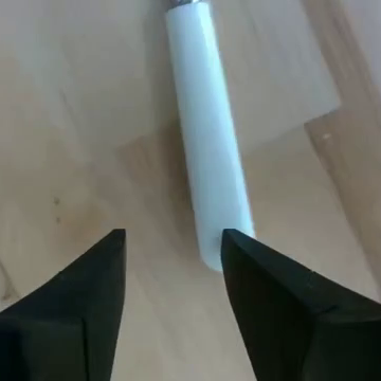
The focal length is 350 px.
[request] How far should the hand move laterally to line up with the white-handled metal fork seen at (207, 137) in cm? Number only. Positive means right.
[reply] +0.7
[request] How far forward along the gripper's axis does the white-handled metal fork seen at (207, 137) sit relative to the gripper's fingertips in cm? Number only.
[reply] 0.8
